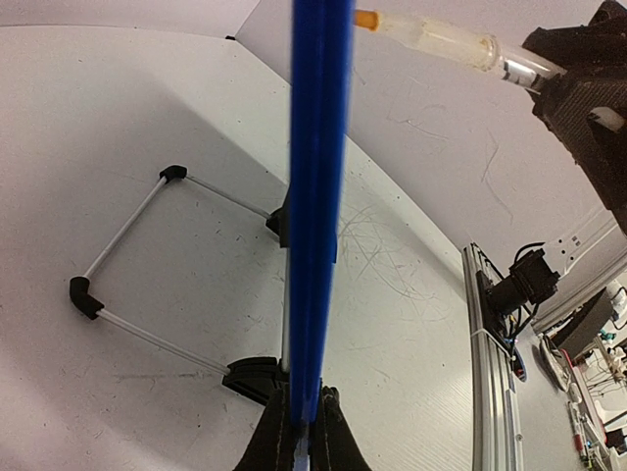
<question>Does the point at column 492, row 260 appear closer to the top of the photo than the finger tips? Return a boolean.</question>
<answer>True</answer>
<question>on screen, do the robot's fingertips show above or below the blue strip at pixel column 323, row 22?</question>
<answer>Below</answer>
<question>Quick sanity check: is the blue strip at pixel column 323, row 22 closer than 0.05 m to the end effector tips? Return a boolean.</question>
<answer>False</answer>
